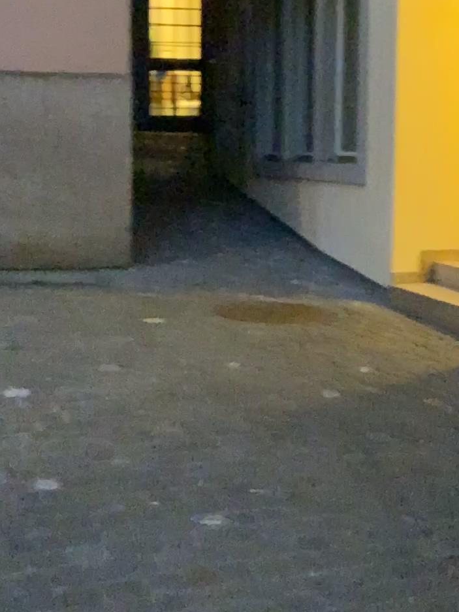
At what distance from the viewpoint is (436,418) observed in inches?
165

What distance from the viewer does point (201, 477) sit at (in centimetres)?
353

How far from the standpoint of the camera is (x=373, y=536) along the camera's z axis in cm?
315

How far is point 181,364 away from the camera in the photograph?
4720 mm
